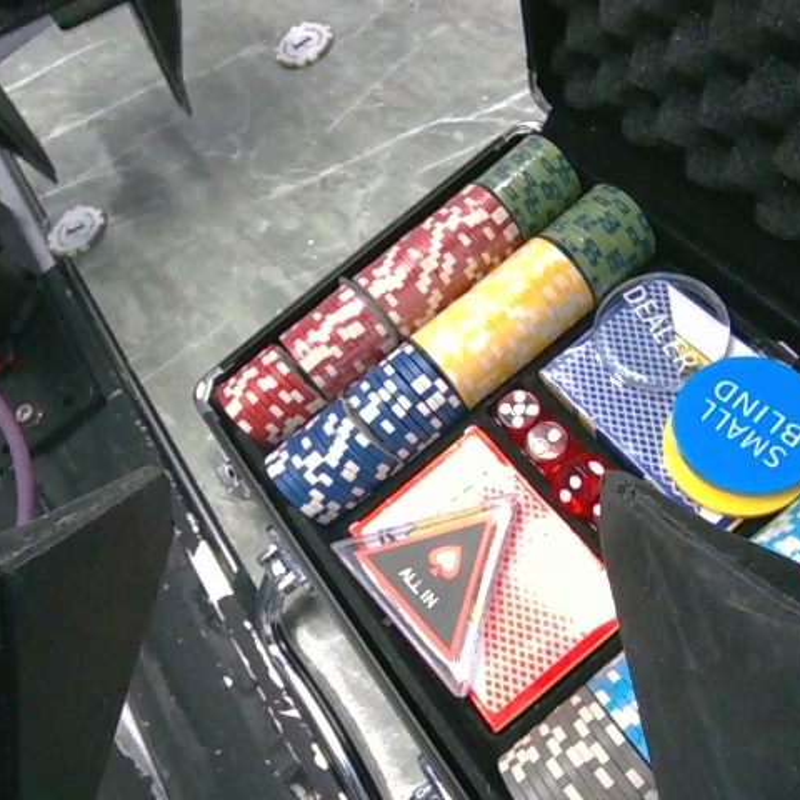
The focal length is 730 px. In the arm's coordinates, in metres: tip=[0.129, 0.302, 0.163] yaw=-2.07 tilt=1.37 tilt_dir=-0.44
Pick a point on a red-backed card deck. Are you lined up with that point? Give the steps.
Red-backed card deck: pixel (550, 620)
Where the gripper would land, going straight down: (497, 607)
Gap right in the image: about 0.018 m
Gap up in the image: about -0.005 m
Image right, in the arm's axes = (cos(yaw), sin(yaw)) = (cos(-2.07), sin(-2.07)) = (-0.479, -0.878)
Image up, in the arm's axes = (-sin(yaw), cos(yaw)) = (0.878, -0.479)
Move = gap right * image right + gap up * image up = 0.018 * (-0.479, -0.878) + (-0.005) * (0.878, -0.479) = (-0.013, -0.013) m
Goal = tip + move = (0.129, 0.302) + (-0.013, -0.013) = (0.116, 0.289) m
Distance to move = sqrt((-0.013)^2 + (-0.013)^2) = 0.018 m
Lined up (within 0.02 m)? 0.018 < 0.02, so yes
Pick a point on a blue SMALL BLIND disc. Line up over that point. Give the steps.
Blue SMALL BLIND disc: pixel (752, 409)
Where the gripper would land, going straight down: (497, 607)
Gap right in the image: about 0.093 m
Gap up in the image: about 0.059 m
Image right, in the arm's axes = (cos(yaw), sin(yaw)) = (cos(-2.07), sin(-2.07)) = (-0.479, -0.878)
Image up, in the arm's axes = (-sin(yaw), cos(yaw)) = (0.878, -0.479)
Move = gap right * image right + gap up * image up = 0.093 * (-0.479, -0.878) + 0.059 * (0.878, -0.479) = (0.007, -0.110) m
Goal = tip + move = (0.129, 0.302) + (0.007, -0.110) = (0.136, 0.192) m
Distance to move = sqrt(0.007^2 + (-0.110)^2) = 0.110 m
Lined up before moving (within 0.02 m)? 0.110 >= 0.02, so no
